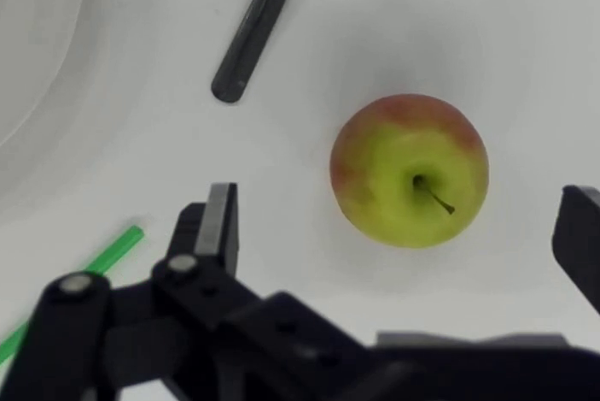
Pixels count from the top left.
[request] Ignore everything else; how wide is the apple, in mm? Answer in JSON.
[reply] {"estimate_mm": 65}
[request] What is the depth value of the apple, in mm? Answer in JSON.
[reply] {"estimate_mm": 236}
